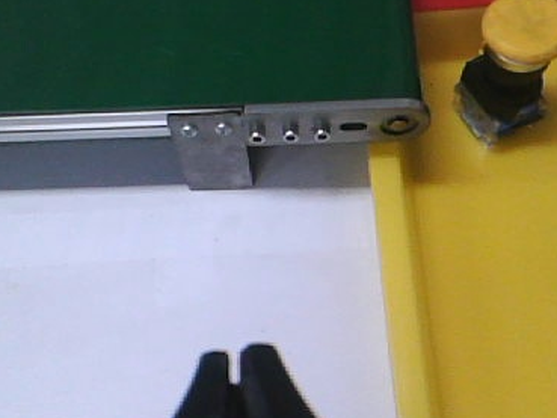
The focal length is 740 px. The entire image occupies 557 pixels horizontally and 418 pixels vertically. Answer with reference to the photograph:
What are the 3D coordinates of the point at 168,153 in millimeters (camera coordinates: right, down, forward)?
(-60, -30, 397)

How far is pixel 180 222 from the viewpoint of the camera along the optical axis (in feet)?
1.244

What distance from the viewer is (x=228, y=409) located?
9.2 centimetres

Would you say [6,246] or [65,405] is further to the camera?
[6,246]

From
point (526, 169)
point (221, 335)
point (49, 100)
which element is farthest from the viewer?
point (526, 169)

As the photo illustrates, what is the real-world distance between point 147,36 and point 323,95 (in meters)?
0.089

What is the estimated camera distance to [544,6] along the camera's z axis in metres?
0.325

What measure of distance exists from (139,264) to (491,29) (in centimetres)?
19.8

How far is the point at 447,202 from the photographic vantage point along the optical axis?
1.219ft

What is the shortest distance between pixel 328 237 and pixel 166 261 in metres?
0.082

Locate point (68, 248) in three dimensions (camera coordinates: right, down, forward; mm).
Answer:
(-108, 20, 376)

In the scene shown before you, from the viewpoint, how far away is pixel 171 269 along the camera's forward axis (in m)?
0.368

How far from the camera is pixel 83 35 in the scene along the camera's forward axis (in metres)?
0.344

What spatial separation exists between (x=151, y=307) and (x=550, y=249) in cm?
19.2

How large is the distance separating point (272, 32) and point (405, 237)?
111mm

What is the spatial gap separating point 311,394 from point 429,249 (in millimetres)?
90

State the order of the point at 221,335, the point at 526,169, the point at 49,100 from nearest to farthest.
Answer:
the point at 49,100 < the point at 221,335 < the point at 526,169

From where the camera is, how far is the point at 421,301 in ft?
1.077

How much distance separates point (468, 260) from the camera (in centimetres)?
35.8

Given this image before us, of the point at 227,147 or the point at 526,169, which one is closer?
the point at 227,147

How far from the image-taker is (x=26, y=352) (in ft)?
1.152

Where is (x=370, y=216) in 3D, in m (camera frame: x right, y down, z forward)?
(0.046, 0.004, 0.373)

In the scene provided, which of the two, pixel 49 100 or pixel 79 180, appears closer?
pixel 49 100
